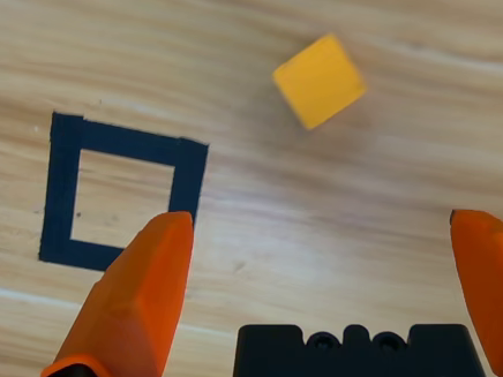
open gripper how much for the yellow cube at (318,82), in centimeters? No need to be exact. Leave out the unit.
4

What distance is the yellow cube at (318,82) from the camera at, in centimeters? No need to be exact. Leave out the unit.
25

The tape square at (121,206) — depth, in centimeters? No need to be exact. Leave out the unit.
30

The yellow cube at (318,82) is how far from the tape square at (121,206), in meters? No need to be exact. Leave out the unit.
0.16

